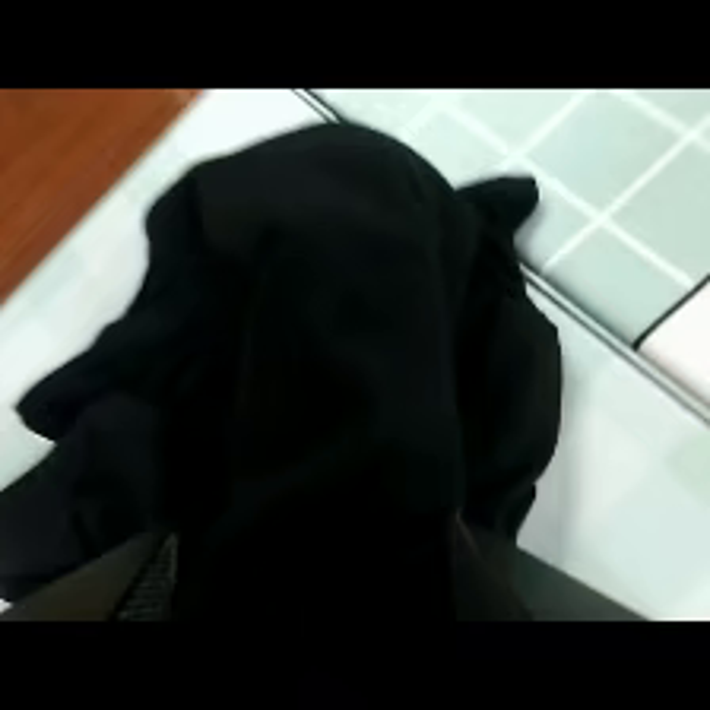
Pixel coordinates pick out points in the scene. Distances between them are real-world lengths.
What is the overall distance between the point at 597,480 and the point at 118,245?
0.273 m

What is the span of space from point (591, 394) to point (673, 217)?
0.277 ft

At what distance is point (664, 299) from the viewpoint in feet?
0.974

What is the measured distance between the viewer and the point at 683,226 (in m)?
0.303

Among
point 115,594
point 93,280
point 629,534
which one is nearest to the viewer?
point 115,594

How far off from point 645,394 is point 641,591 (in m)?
0.075

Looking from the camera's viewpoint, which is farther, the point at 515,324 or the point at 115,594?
the point at 515,324

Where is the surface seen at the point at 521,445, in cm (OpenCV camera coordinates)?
(8.5, 2.0, 28.8)

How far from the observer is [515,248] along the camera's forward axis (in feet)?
1.068

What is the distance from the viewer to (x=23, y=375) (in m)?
0.400

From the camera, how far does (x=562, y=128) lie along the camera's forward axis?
0.333 meters

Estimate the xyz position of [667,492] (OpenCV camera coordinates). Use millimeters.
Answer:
(136, 37, 275)

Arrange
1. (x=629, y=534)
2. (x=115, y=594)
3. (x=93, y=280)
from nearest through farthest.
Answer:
(x=115, y=594) → (x=629, y=534) → (x=93, y=280)

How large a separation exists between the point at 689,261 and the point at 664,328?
0.100 feet

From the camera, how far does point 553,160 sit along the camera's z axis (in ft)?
1.083

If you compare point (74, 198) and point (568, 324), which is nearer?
point (568, 324)

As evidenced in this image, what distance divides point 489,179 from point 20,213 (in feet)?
0.891

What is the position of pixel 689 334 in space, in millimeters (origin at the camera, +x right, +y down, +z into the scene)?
(151, -24, 289)

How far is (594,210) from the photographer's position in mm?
318

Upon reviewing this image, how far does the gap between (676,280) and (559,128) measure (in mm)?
91

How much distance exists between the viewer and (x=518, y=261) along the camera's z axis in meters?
0.321

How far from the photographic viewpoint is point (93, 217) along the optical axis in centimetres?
41.3

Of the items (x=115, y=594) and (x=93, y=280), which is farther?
(x=93, y=280)
